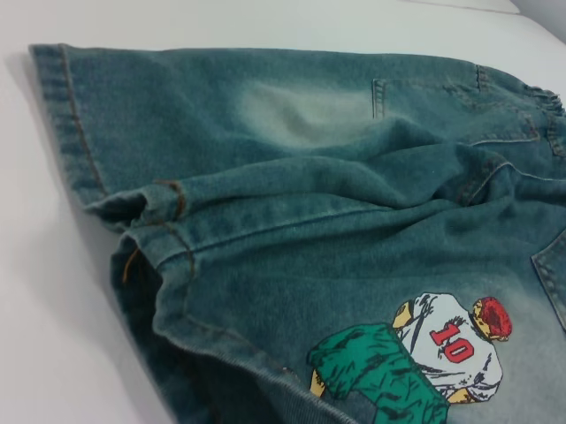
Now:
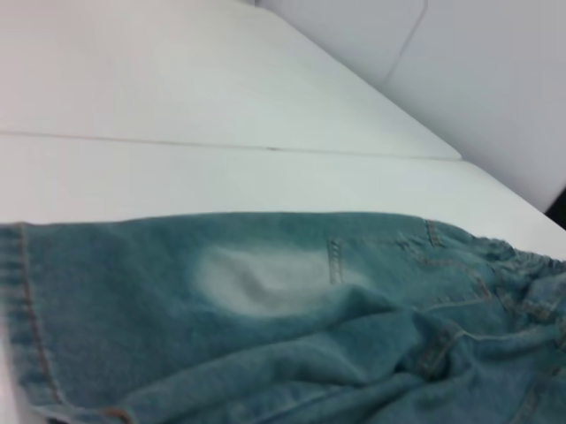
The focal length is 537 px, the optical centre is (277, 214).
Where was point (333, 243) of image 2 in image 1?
[377, 84]
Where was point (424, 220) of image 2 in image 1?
[475, 66]
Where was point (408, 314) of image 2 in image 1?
[452, 145]
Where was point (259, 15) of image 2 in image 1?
out of view
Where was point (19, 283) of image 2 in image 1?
[65, 99]
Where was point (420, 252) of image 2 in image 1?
[468, 97]
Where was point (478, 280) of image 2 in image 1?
[527, 121]
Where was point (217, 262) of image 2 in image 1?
[258, 96]
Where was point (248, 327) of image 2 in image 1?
[290, 154]
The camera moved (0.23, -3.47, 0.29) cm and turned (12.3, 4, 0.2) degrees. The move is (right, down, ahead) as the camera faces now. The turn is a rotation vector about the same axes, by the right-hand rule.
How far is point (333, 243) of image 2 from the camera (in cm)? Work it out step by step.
Match in image 1: (377, 84)
Lens distortion: small
With the camera's turn undone = (377, 84) rotated by (-12.3, -4, -0.2) degrees = (336, 202)
Shift in y = 202 - 243 = -41 px
Pixels from centre = 202 - 214 = -12 px
Depth = (focal length · move down - pixels from centre · move ahead) / shift = (537 · (-3.47) - (-12) · 0.29) / (-41) = (-1863.39 - (-3.48)) / (-41) = -1859.91 / (-41) = 45.4 cm
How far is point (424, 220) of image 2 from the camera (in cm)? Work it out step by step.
Match in image 1: (475, 66)
Lens distortion: small
With the camera's turn undone = (475, 66) rotated by (-12.3, -4, -0.2) degrees = (427, 186)
Shift in y = 186 - 220 = -34 px
Pixels from centre = 186 - 214 = -28 px
Depth = (focal length · move down - pixels from centre · move ahead) / shift = (537 · (-3.47) - (-28) · 0.29) / (-34) = (-1863.39 - (-8.12)) / (-34) = -1855.27 / (-34) = 54.6 cm
